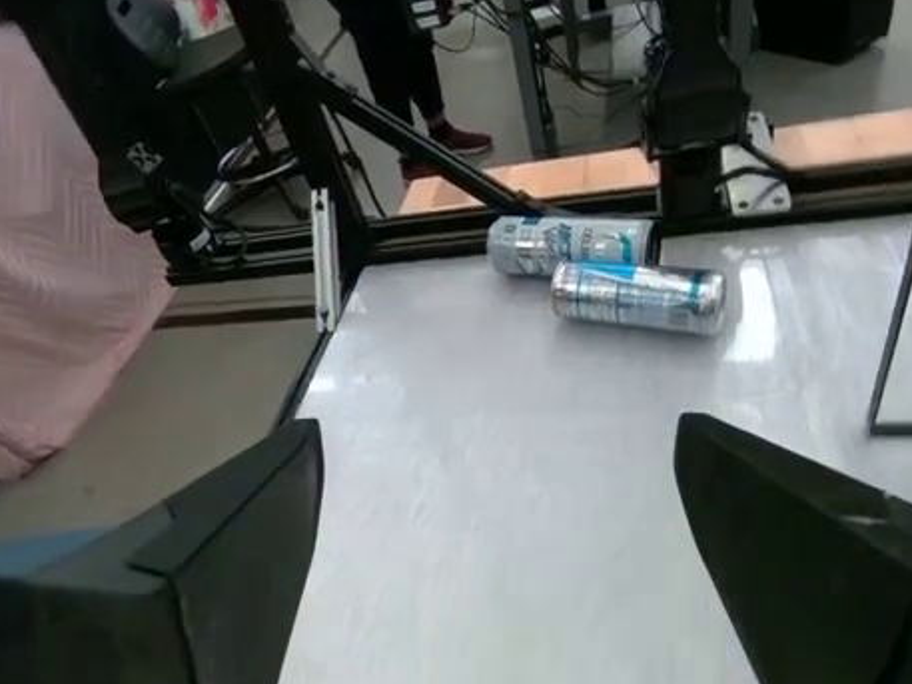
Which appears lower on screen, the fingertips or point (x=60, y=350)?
the fingertips
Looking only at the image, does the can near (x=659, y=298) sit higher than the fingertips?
yes
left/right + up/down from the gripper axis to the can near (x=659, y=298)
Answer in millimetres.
171 mm to the right, then 89 mm down
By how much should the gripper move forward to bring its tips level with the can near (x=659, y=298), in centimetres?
~40.0 cm
